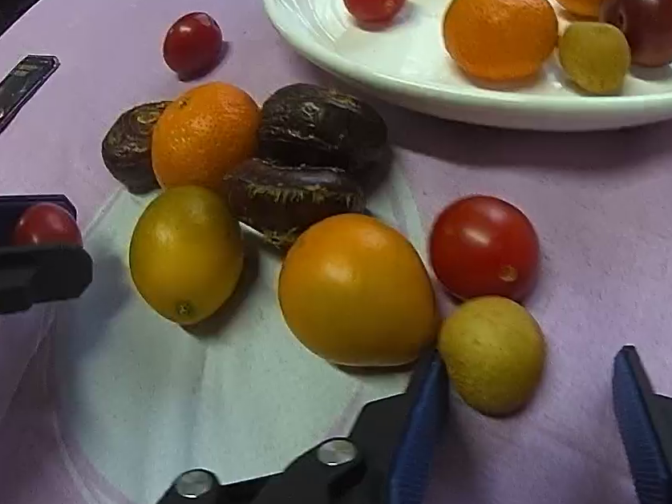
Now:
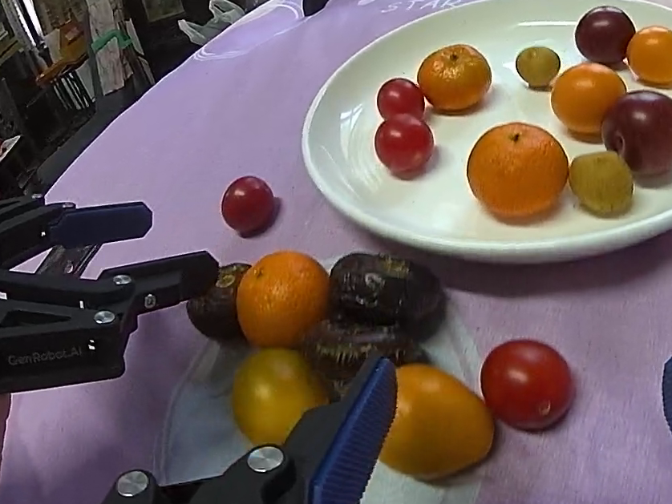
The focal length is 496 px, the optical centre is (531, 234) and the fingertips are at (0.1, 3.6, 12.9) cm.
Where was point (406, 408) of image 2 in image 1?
[331, 272]
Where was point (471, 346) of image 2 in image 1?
[414, 212]
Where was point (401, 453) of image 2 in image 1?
[313, 325]
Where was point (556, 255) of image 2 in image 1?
[534, 120]
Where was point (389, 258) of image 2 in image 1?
[334, 90]
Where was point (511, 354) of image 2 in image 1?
[472, 210]
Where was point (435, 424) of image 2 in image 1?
[361, 296]
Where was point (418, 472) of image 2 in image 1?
[332, 354]
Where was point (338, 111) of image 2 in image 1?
out of view
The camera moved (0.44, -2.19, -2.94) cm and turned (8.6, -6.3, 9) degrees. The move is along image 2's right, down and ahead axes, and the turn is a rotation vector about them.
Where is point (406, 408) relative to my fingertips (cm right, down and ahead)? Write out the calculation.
In image 1: (331, 272)
Lens distortion: too large to triangulate
Depth by eye ≈ 13.8 cm
Right of the camera ≈ -3.7 cm
Down from the camera ≈ 5.2 cm
Offset = (right, down, depth) − fingertips = (-3.7, 5.2, 13.8) − (0.1, 3.6, 12.9) = (-3.8, 1.6, 0.9) cm
Between the fingers? maybe
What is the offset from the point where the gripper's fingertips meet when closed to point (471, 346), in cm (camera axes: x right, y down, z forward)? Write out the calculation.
In image 1: (414, 212)
Lens distortion: small
Corrected for the turn = (414, 212) rotated by (-8.6, 6.3, -9) degrees = (473, 300)
Disparity in y = 300 − 346 = -46 px
Pixels from centre = 300 − 234 = 66 px
Depth = (focal length × move down − pixels from centre × move ahead) ÷ disparity = (496 × (-2.19) − 66 × (-2.94)) ÷ (-46) = (-1086.24 − (-194.04)) ÷ (-46) = -892.2 ÷ (-46) = 19.4 cm
Right of the camera = (x − centre x) × depth ÷ focal length = (471 − 531) × 19.4 ÷ 496 = -2.3 cm
Down from the camera = (y − centre y) × depth ÷ focal length = (346 − 234) × 19.4 ÷ 496 = 4.4 cm
Offset = (right, down, depth) − fingertips = (-2.3, 4.4, 19.4) − (0.1, 3.6, 12.9) = (-2.4, 0.8, 6.5) cm
Between the fingers? no
